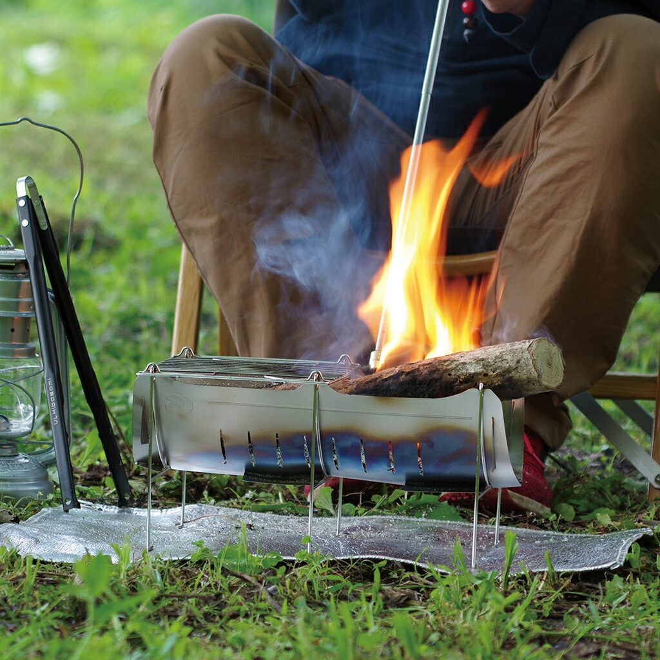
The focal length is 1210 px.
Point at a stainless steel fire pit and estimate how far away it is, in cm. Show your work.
Location: (318, 425)
Edge pixels: (133, 407), (521, 449)
Apparent size = √((521 − 133)² + (449 − 407)²) = 390 px
True size ≈ 37.0 cm
Depth = focal length × true size ÷ apparent size = 1210 × 37.0 ÷ 390 = 114.8 cm
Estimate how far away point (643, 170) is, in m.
1.278
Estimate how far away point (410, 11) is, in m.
1.566
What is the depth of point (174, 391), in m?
1.149
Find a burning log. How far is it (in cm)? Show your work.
Location: (466, 374)
Edge pixels: (332, 387), (561, 363)
Apparent size = √((561 − 332)² + (387 − 363)²) = 230 px
True size ≈ 21.5 cm
Depth = focal length × true size ÷ apparent size = 1210 × 21.5 ÷ 230 = 113.1 cm
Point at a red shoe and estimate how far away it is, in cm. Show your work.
Location: (520, 495)
Edge pixels: (452, 505), (544, 468)
Apparent size = √((544 − 452)² + (505 − 468)²) = 99 px
True size ≈ 10.6 cm
Depth = focal length × true size ÷ apparent size = 1210 × 10.6 ÷ 99 = 129.6 cm
